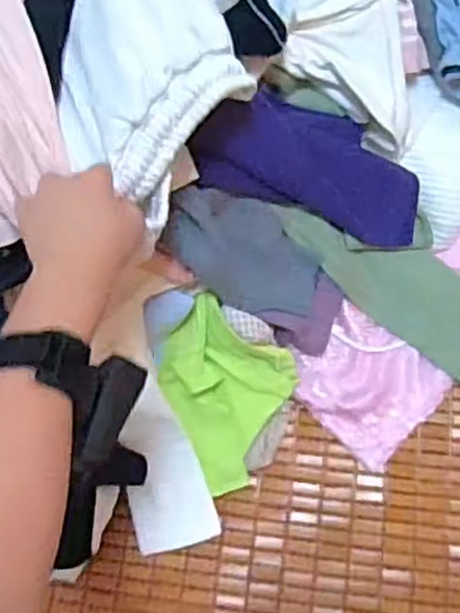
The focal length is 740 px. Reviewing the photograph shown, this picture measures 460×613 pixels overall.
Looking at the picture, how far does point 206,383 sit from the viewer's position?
0.768 m

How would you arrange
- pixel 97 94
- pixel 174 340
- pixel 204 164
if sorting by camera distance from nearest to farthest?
pixel 97 94 < pixel 204 164 < pixel 174 340

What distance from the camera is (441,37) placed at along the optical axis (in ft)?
2.484

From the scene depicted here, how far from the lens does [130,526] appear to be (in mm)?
790

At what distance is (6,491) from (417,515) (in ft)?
1.620

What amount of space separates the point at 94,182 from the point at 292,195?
0.255 m

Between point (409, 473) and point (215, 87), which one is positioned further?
point (409, 473)

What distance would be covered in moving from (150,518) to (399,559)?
0.248m

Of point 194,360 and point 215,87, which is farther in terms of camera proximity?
point 194,360

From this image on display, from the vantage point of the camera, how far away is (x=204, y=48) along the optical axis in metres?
0.571

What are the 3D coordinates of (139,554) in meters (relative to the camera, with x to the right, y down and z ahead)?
(-0.087, 0.239, 0.777)

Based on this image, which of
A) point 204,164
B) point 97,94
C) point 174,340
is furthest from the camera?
point 174,340

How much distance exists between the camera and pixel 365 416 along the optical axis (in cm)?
78.0

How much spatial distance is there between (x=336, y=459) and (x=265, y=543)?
10.8 cm

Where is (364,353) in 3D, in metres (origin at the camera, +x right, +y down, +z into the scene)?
(0.145, 0.048, 0.802)

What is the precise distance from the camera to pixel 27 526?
0.399 m

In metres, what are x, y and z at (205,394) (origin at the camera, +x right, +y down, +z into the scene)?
(-0.024, 0.086, 0.769)

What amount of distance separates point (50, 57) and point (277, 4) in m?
0.251

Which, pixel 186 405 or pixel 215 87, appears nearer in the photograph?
pixel 215 87

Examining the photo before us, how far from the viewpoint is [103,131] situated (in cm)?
56.7

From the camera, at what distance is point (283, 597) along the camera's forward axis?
0.771m

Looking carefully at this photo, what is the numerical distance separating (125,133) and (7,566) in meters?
0.313

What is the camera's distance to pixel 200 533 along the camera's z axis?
0.761 m
